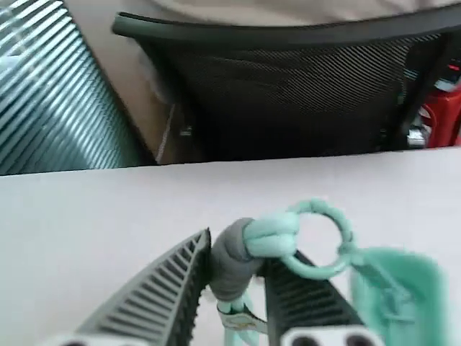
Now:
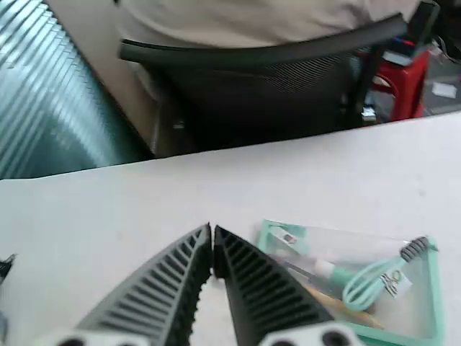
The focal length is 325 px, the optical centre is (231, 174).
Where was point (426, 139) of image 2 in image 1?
out of view
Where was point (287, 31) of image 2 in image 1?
[336, 7]
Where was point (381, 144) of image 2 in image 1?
[449, 174]
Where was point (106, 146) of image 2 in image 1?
[107, 152]
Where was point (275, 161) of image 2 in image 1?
[302, 184]
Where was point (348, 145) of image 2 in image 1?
[402, 172]
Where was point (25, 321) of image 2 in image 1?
out of view
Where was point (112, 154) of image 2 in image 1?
[112, 161]
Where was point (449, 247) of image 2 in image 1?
out of view
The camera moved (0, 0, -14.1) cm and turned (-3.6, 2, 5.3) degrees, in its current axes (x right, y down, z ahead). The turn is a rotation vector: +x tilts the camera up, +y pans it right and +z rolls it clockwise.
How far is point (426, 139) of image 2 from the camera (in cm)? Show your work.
Match in image 1: out of view, so can't triangulate
Estimated depth ≈ 54.7 cm
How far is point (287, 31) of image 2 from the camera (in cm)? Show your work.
Match in image 1: (336, 7)
Lens distortion: small
Without the rotation = (336, 7) rotated by (3.6, -2, -5.3) degrees = (310, -27)
Disparity in y = -27 - 31 = -58 px
Pixels from centre = -27 - 174 = -201 px
Depth = (focal length · move down - pixels from centre · move ahead) / disparity = (325 · 0 - (-201) · (-14.1)) / (-58) = (0 - 2834.1) / (-58) = -2834.1 / (-58) = 48.9 cm
